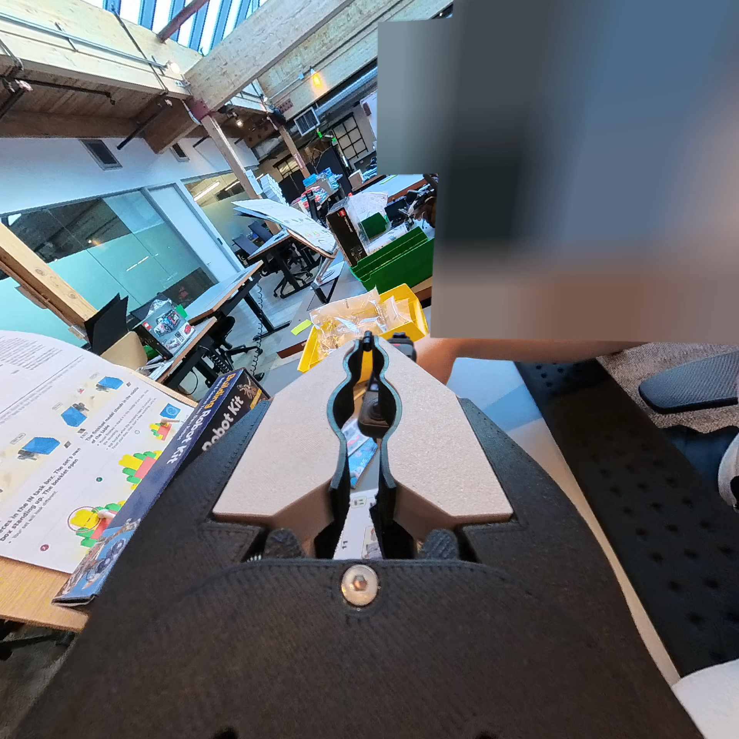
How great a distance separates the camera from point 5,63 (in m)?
2.825

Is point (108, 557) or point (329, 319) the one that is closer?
point (108, 557)

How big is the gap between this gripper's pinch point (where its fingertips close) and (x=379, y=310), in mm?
627

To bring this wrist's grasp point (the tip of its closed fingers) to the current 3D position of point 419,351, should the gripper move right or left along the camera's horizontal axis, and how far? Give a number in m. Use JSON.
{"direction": "right", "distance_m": 0.063}

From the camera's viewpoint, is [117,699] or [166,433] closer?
[117,699]

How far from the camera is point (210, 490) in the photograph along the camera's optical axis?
0.228ft

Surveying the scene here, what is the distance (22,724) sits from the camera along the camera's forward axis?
4.1 cm

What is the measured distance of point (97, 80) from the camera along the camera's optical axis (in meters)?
3.693

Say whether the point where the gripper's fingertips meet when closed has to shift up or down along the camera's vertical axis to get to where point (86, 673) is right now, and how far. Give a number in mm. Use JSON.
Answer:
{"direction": "down", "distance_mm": 58}

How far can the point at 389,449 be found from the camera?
7.9cm

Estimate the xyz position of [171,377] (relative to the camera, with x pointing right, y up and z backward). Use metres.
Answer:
(-1.255, -0.052, -1.961)

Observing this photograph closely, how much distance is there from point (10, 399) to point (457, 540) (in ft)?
1.894

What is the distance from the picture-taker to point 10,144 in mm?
3778

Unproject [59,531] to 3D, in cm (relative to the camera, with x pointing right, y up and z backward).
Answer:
(-34.6, -18.1, -34.6)

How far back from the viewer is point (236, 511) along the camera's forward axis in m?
0.065

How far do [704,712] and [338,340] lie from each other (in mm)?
690

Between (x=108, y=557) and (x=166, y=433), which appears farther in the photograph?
(x=166, y=433)

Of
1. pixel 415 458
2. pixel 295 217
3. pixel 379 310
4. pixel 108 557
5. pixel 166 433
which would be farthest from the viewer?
pixel 295 217

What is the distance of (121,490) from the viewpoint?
41.1 cm

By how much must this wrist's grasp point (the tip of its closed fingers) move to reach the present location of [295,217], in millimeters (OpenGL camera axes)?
(-348, 700, -1307)

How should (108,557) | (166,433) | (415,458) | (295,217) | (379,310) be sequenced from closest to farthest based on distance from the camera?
1. (415,458)
2. (108,557)
3. (166,433)
4. (379,310)
5. (295,217)

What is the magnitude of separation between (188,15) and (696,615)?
7620 mm

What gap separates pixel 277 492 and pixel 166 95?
7.249 m

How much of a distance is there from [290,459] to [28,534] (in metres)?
0.451

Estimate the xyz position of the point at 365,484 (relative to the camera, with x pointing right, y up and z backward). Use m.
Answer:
(-0.007, -0.185, -0.500)

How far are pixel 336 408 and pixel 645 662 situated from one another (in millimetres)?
78

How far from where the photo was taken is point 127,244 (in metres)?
4.833
